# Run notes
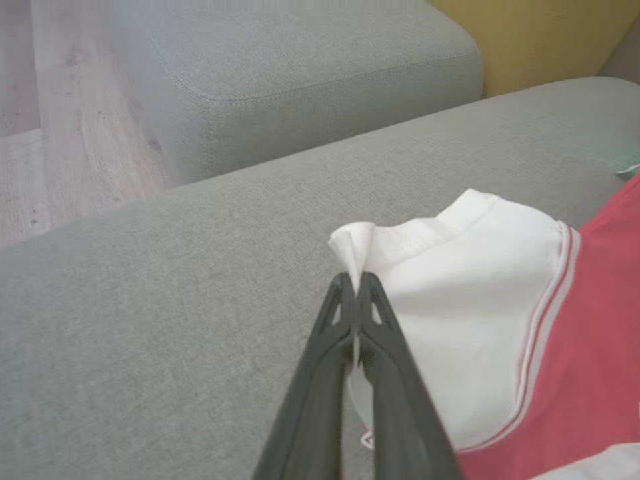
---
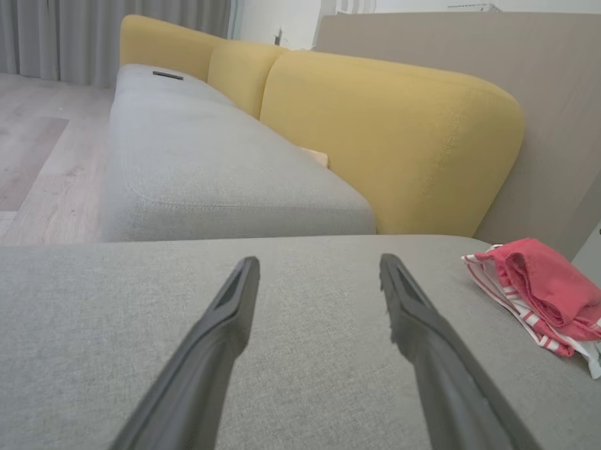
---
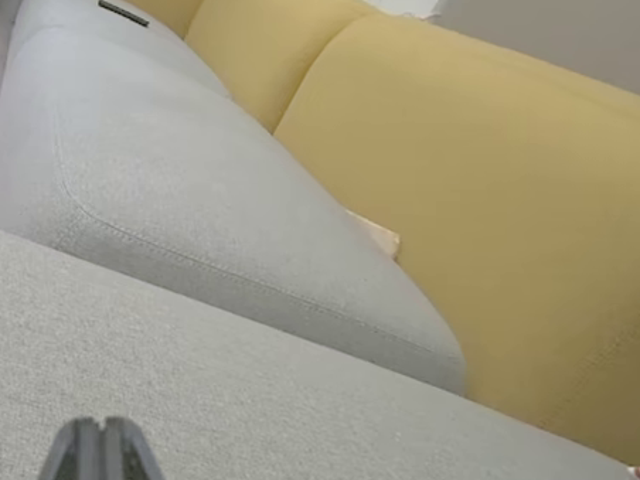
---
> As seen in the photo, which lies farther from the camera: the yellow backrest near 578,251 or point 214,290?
yellow backrest near 578,251
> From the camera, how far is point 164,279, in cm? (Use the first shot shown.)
21.9
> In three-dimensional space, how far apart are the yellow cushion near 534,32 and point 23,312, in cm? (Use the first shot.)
78.0
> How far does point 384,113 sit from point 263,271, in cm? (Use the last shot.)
75.3
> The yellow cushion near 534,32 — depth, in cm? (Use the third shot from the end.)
55.0
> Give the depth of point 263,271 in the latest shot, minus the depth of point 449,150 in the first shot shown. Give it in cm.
44.0
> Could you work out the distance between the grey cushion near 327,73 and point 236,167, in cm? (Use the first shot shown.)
18.3
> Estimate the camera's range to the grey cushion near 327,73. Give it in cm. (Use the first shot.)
46.5
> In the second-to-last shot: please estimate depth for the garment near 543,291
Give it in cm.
32.7
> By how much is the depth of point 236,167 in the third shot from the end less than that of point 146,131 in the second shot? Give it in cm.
29.8
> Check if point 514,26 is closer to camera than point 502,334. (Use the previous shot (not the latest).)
No
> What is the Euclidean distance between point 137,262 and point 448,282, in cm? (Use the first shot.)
20.2
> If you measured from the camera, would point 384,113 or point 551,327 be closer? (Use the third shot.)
point 551,327
